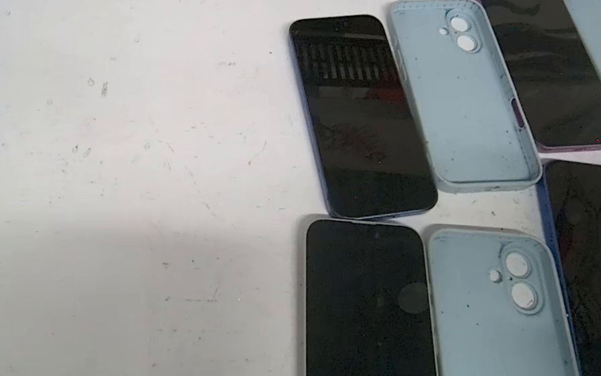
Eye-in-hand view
### The point at <339, 229> to the point at <63, 161>, how far? I need it in cm. Tell me briefly.
A string stretched from the point at <339, 229> to the point at <63, 161> would measure 17.1 cm.

### Let me know the depth of the point at <199, 183>. I need it in cm. Tell me briefly.
The depth of the point at <199, 183> is 27.2 cm.

### distance from camera to the point at <453, 235>? I need it in cm. Tell me briefly.
From the lens, the point at <453, 235> is about 29.3 cm away.

